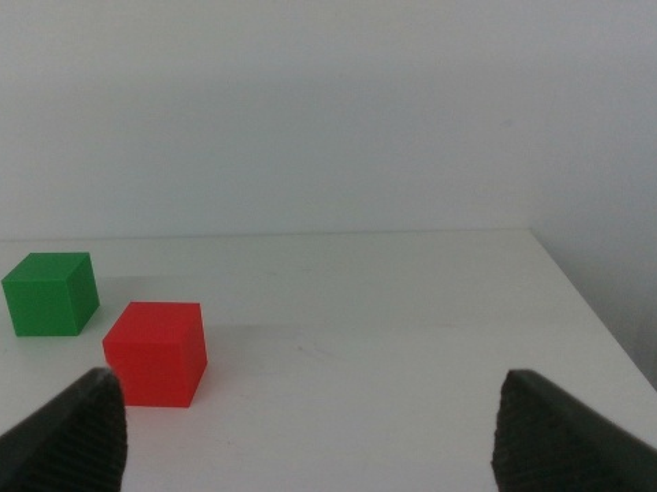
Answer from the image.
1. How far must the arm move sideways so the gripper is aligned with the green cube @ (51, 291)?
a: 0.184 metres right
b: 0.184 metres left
b
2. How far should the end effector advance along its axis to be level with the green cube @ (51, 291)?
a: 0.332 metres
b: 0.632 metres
a
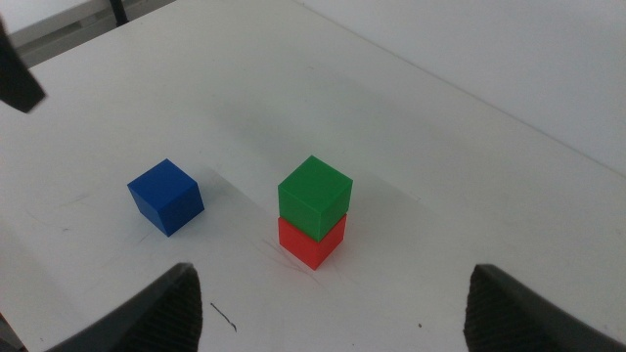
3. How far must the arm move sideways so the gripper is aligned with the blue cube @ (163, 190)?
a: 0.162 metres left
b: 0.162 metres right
a
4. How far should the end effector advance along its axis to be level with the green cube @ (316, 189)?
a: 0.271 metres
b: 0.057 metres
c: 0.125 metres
a
